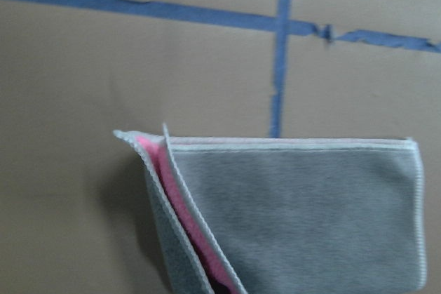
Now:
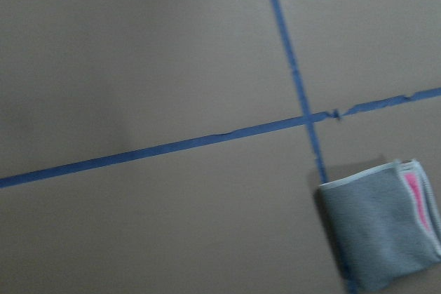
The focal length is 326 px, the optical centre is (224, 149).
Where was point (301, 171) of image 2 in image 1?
[251, 107]
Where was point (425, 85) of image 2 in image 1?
out of view
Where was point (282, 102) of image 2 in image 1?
out of view
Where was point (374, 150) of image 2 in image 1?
[366, 107]
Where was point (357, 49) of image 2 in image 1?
out of view
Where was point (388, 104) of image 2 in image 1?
[402, 45]
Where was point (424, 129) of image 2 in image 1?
[438, 98]
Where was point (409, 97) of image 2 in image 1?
[435, 45]
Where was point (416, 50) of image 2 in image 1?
out of view
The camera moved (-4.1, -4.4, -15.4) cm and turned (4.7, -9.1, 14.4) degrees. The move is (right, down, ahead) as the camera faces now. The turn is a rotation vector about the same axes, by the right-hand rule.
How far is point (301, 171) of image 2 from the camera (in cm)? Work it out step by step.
Same point in image 1: (251, 107)
Lens distortion: small
With the camera's turn undone = (251, 107) rotated by (-4.7, 9.1, -14.4) degrees = (295, 121)
Shift in y = 121 - 171 = -50 px
Pixels from centre = 121 - 149 = -28 px
Depth = (focal length × move down - pixels from centre × move ahead) / shift = (326 × (-4.4) - (-28) × (-15.4)) / (-50) = (-1434.4 - 431.2) / (-50) = -1865.6 / (-50) = 37.3 cm
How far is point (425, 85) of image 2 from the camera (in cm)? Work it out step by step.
Same point in image 1: out of view, so can't triangulate
Estimated depth ≈ 39.7 cm
